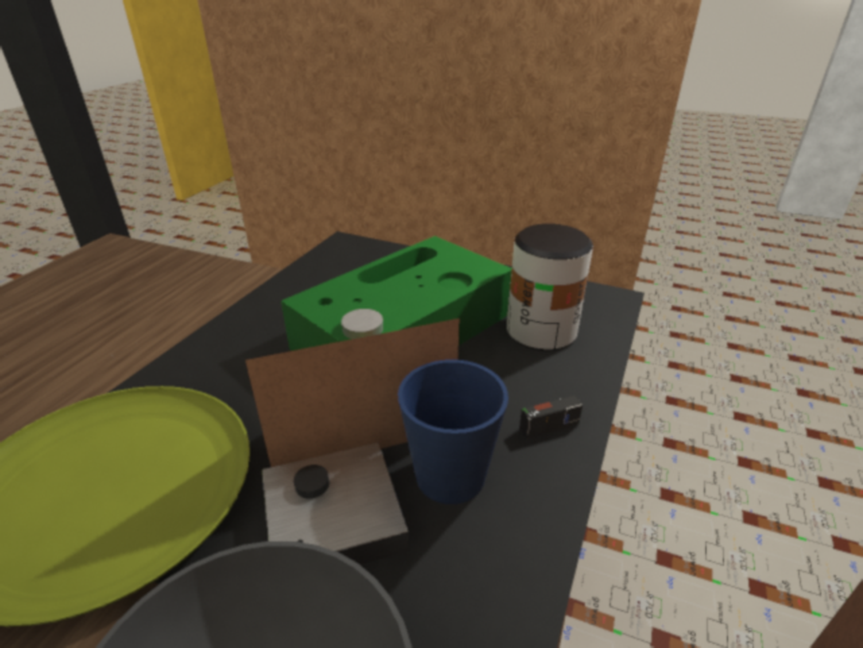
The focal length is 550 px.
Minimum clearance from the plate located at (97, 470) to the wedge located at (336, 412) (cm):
1.4 centimetres
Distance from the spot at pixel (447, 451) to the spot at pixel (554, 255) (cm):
22.4 centimetres
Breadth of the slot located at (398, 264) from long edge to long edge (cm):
3.1 centimetres
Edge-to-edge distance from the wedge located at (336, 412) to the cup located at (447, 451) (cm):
0.7 centimetres
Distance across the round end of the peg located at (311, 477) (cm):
2.4 centimetres
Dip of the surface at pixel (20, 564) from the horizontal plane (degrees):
0°
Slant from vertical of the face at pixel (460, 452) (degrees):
8°
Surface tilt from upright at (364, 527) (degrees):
90°
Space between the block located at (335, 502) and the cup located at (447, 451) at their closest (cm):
1.9 centimetres
